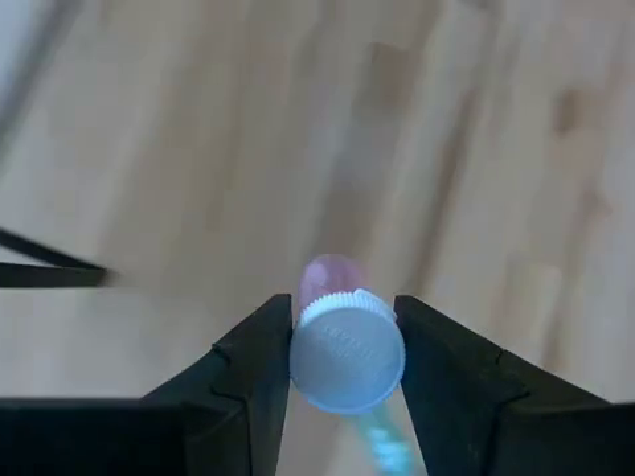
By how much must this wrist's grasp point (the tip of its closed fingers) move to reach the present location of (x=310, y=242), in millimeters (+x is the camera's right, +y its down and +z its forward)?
(-14, -17, 186)

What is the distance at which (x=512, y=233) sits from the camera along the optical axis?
12.11 inches

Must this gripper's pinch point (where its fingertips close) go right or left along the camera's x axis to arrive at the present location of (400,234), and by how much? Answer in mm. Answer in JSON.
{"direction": "right", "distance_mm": 49}

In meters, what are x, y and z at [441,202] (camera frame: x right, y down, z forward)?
(0.087, -0.025, 0.305)

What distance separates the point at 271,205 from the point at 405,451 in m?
0.191

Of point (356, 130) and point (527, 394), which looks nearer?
point (527, 394)

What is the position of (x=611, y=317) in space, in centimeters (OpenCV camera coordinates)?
(21.2, 5.8, 30.9)

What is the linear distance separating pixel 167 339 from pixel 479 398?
253 mm

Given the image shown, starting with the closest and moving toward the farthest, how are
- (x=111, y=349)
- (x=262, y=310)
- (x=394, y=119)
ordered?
(x=262, y=310) → (x=111, y=349) → (x=394, y=119)

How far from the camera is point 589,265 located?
0.311 metres

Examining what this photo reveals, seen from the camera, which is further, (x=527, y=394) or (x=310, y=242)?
(x=310, y=242)

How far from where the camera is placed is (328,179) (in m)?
0.300

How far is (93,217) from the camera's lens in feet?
0.930

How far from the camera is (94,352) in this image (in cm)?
27.7

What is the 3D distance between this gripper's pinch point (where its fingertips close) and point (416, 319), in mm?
23

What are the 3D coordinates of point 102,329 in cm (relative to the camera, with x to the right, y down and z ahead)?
(-14.2, 6.1, 27.9)

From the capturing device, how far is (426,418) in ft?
0.284

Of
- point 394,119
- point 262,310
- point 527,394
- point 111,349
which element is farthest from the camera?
point 394,119

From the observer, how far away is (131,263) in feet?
0.930

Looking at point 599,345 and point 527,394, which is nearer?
point 527,394

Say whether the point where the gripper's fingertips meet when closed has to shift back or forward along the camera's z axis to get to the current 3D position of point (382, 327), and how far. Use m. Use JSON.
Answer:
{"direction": "back", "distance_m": 0.022}

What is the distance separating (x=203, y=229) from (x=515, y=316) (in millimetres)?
226

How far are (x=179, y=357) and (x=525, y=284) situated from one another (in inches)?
9.67

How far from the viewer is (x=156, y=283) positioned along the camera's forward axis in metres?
0.284

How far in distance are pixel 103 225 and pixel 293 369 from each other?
0.794 feet

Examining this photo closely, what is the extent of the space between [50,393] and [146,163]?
16.3 centimetres

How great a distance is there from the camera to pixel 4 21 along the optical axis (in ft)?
0.941
